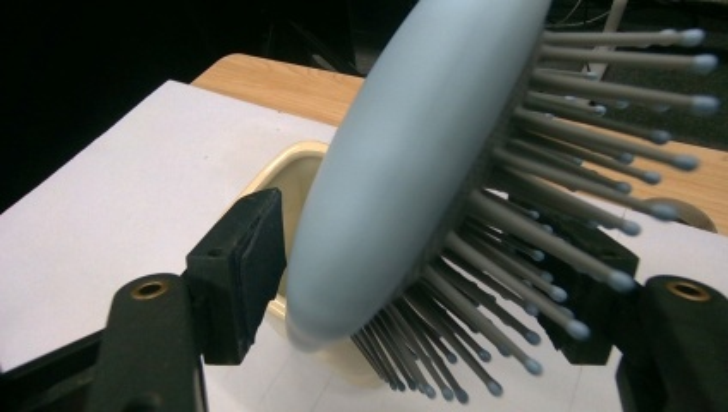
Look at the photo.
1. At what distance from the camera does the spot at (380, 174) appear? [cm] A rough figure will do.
6
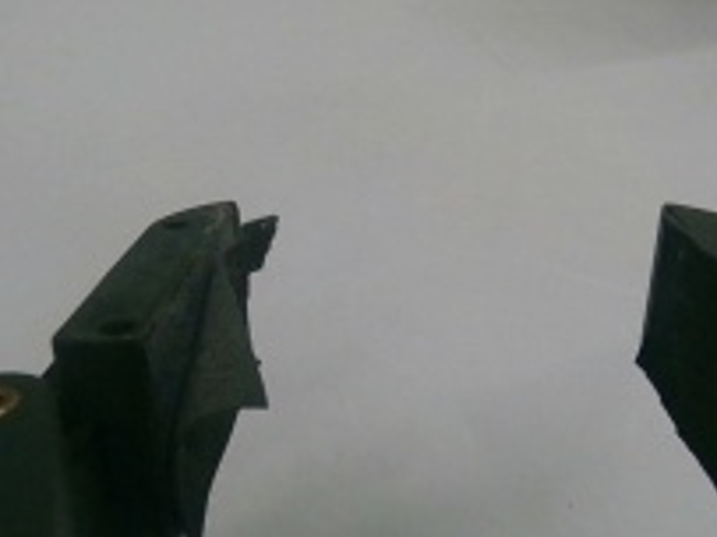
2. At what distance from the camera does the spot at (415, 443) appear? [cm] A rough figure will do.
15
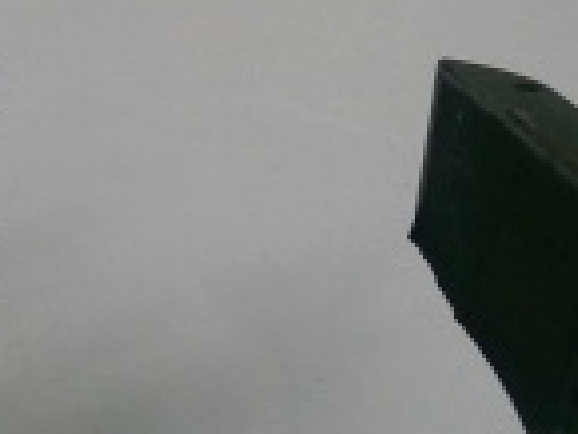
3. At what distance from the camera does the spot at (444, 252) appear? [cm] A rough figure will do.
11
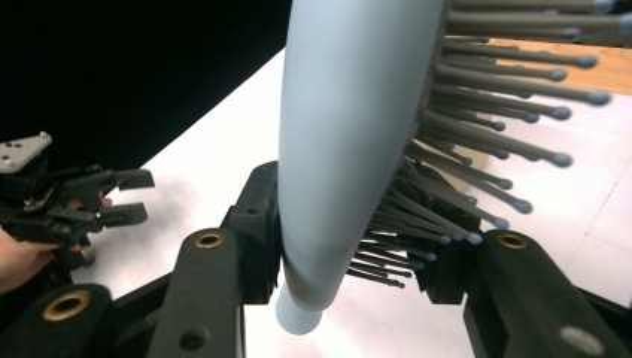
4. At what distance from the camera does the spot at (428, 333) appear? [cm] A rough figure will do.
22
